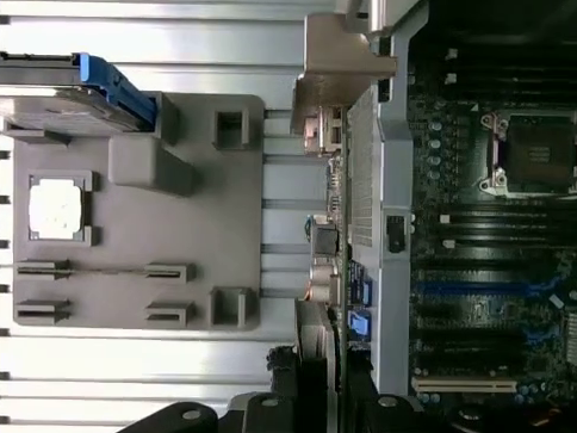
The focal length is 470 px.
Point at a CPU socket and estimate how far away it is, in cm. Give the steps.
Pixel: (539, 149)
Edges: (535, 196), (536, 110)
Size in pixels = √((536 - 535)² + (196 - 110)²) = 86 px
Real size ≈ 7.3 cm
Depth = focal length × real size / size in pixels = 470 × 7.3 / 86 = 39.9 cm
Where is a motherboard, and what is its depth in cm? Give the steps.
Pixel: (545, 239)
Edges: (542, 48), (542, 400)
Size in pixels = 400 - 48 = 352 px
Real size ≈ 30.4 cm
Depth = focal length × real size / size in pixels = 470 × 30.4 / 352 = 40.6 cm
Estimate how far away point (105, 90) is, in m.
0.275
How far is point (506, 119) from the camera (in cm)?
39.8
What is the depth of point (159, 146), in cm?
27.4
